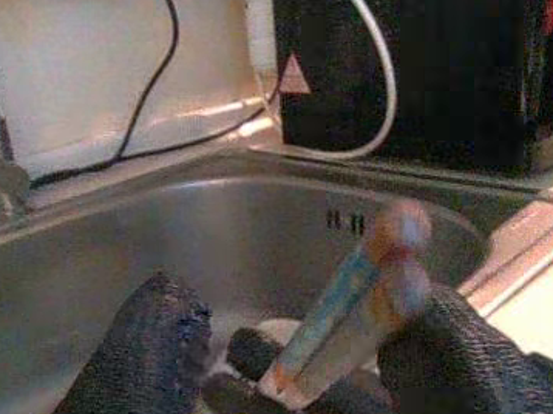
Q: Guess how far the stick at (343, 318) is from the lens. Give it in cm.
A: The depth is 9.2 cm.
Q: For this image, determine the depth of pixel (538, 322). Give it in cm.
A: Roughly 32.7 cm from the viewpoint.
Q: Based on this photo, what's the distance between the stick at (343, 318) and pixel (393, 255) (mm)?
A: Close to 19 mm.
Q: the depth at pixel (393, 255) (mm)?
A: About 77 mm.
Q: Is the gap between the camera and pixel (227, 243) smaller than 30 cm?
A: No
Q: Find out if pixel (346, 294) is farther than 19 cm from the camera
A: No
